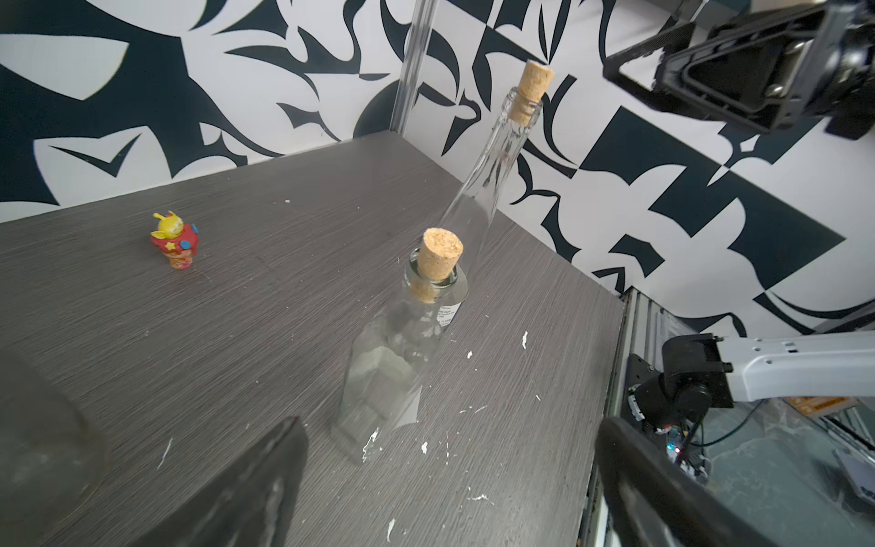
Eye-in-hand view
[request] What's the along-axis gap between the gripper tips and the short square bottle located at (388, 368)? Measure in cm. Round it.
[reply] Still 9cm.
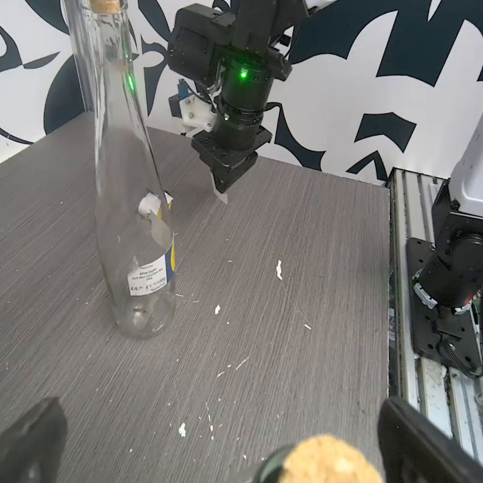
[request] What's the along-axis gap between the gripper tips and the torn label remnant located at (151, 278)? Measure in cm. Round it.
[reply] Still 21cm.
